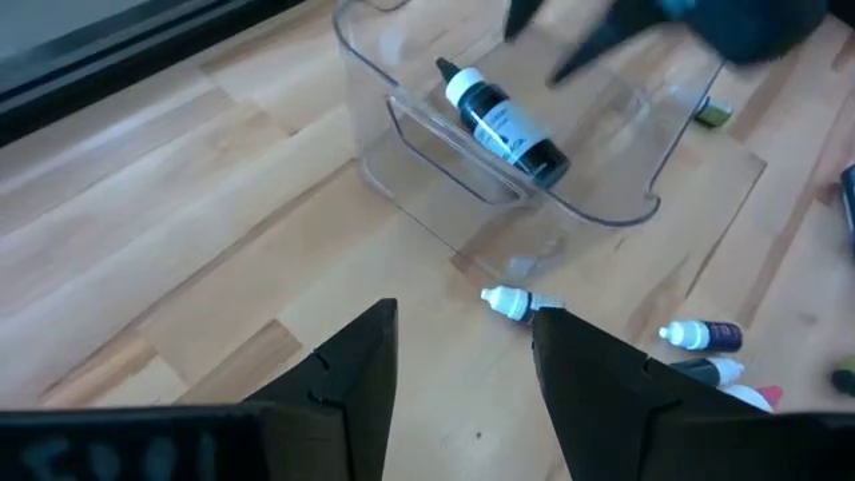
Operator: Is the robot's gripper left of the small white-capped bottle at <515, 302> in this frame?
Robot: yes
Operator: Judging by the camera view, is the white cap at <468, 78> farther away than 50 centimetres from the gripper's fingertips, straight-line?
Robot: no
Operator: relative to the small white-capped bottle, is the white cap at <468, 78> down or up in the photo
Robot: up
